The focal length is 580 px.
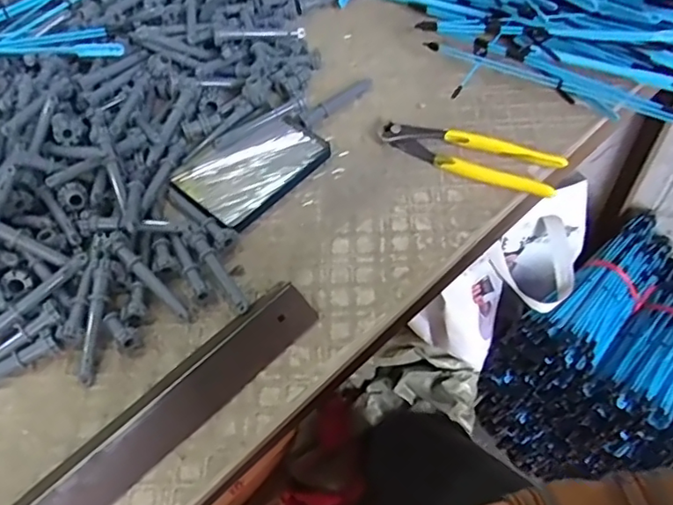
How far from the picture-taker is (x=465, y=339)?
918 mm

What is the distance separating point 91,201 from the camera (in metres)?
0.51

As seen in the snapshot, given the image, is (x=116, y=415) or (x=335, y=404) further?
(x=335, y=404)

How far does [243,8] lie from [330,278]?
35.2 cm

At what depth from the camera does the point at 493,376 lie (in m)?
0.98

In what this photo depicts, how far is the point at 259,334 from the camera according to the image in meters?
0.43

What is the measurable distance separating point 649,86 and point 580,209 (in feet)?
1.11

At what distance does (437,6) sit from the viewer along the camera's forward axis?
629mm

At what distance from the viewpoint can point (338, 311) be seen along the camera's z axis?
451mm

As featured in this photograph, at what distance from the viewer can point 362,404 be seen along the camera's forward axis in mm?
1072

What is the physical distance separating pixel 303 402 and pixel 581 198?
0.57 meters

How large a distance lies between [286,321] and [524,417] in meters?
0.68

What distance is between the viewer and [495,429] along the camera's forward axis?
1063 millimetres

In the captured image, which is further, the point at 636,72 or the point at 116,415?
the point at 636,72

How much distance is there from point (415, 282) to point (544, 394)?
53.7 centimetres

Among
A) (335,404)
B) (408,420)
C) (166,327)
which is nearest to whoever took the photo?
(166,327)

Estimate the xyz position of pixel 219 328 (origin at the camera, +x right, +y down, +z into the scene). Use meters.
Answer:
(-0.092, 0.060, 0.455)

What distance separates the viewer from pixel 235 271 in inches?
19.05

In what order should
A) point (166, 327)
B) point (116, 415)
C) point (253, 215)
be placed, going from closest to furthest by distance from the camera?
point (116, 415) < point (166, 327) < point (253, 215)

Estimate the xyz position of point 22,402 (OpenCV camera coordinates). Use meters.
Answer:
(-0.235, 0.112, 0.433)

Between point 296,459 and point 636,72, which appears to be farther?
point 296,459

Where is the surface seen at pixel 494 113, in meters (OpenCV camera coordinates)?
(0.152, -0.134, 0.557)

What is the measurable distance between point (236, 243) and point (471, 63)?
290 mm
